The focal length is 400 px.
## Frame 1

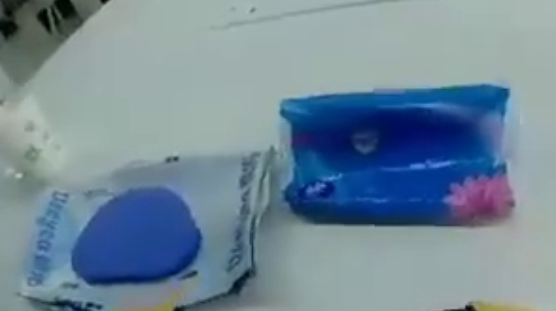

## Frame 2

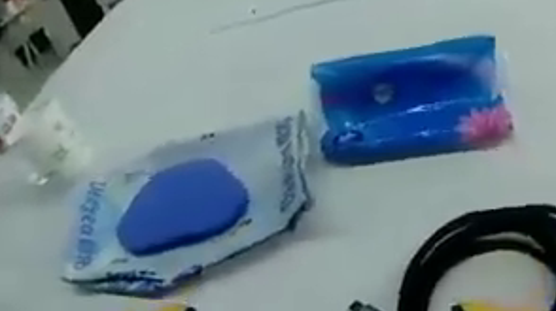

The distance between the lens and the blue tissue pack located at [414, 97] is twenty-six centimetres.
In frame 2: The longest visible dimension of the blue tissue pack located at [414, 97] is thirteen centimetres.
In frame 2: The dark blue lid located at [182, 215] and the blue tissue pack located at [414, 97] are eighteen centimetres apart.
